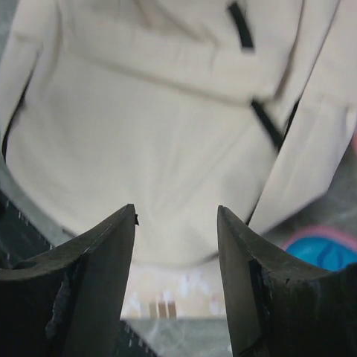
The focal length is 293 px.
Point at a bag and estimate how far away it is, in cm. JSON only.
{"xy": [149, 112], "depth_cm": 27.6}
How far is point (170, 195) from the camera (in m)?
0.27
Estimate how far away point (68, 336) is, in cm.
7.0
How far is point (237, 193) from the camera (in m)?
0.24
